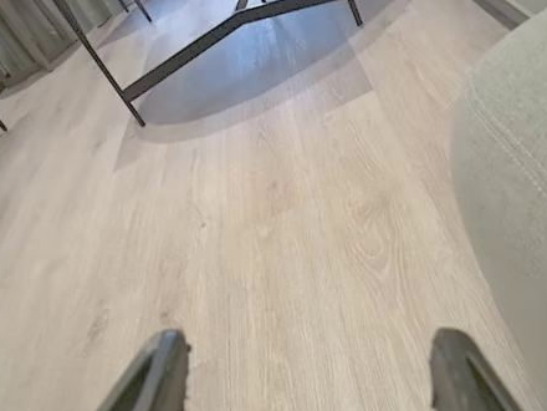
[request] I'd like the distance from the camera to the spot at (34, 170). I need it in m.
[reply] 2.157m, roughly.
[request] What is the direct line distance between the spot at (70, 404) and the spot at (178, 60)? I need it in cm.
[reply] Estimated: 120.3cm.
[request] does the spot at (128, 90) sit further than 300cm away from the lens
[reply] No.
